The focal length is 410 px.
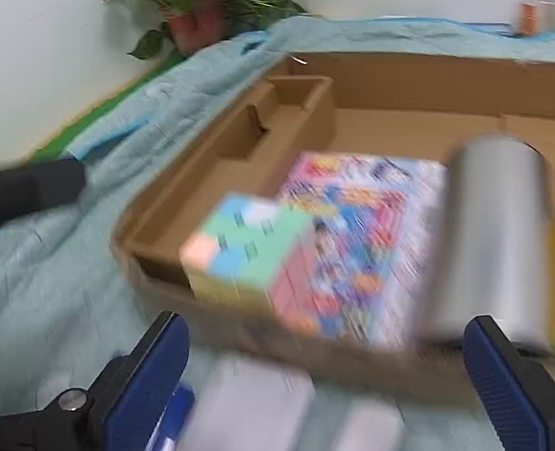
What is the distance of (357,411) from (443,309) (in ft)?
0.277

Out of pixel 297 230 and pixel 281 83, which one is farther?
pixel 281 83

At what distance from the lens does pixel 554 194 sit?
309 mm

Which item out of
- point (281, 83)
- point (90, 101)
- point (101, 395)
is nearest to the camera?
point (101, 395)

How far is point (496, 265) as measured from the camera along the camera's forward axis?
0.599 ft

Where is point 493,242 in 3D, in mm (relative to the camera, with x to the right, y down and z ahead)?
(114, 10, 194)

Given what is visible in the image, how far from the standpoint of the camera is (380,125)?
46.7 cm

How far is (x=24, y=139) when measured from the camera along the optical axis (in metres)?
0.722

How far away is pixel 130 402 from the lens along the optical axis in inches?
3.05

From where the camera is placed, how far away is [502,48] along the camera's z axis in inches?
24.72

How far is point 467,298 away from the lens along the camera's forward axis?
0.179m

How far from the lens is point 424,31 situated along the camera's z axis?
73.8cm

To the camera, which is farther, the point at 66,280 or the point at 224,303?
the point at 66,280

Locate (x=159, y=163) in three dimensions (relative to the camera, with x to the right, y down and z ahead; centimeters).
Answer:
(-15.6, -7.9, 51.4)

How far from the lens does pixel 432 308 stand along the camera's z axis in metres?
0.193

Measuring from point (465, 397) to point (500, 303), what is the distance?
71 mm

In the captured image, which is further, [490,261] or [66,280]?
[66,280]

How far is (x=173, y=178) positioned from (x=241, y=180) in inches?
2.39

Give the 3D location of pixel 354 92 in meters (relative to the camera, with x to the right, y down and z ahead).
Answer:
(0.099, -0.174, 0.505)

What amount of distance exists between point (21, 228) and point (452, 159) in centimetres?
47.5

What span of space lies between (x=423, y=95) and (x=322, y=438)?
411 mm

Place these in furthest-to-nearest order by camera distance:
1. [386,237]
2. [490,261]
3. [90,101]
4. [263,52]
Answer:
[90,101] > [263,52] > [386,237] > [490,261]

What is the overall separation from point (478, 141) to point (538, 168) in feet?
0.169
